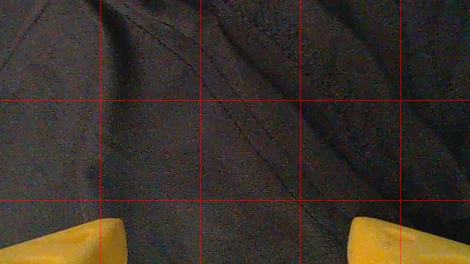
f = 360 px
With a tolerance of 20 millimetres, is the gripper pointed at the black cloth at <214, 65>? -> no
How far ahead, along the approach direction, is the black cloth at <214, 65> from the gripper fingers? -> 44 millimetres ahead.
